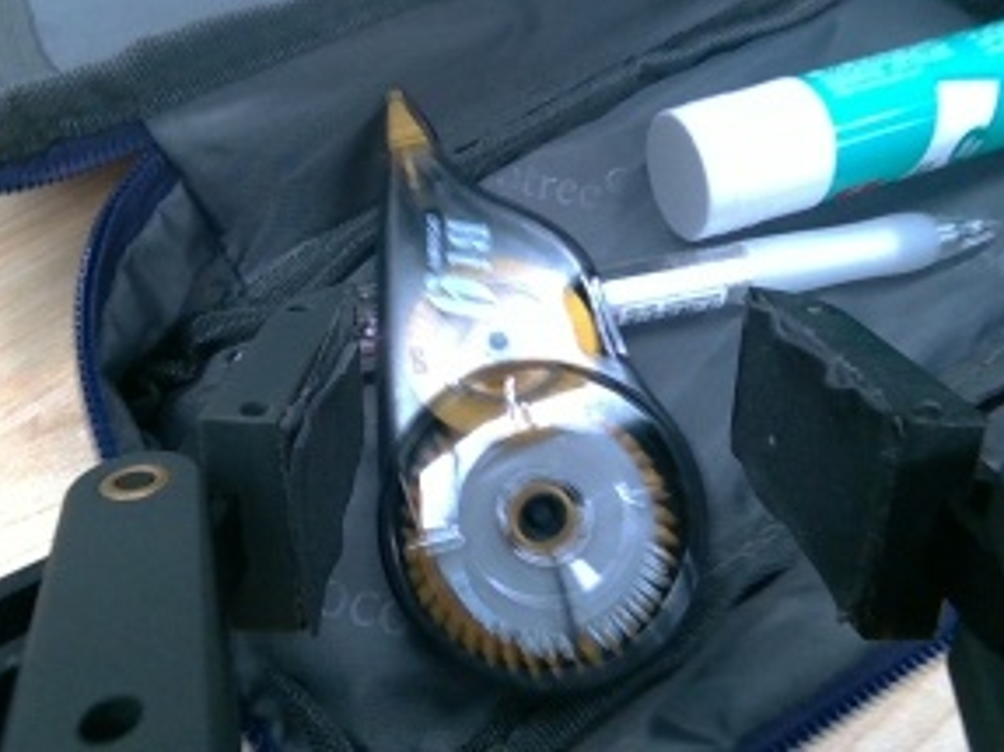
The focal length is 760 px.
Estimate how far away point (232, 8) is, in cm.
12.3
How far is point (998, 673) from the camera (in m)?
0.063
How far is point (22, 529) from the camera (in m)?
0.136
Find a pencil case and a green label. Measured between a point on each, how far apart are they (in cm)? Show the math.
Pencil case: at (183, 43), depth: about 12.1 cm
Green label: at (942, 99), depth: about 14.0 cm
Difference across the image: about 13.4 cm
Depth difference = 14.0 - 12.1 = 1.9 cm
Total distance = sqrt(difference across the image^2 + depth difference^2) = sqrt(13.4^2 + 1.9^2) = 13.5 cm
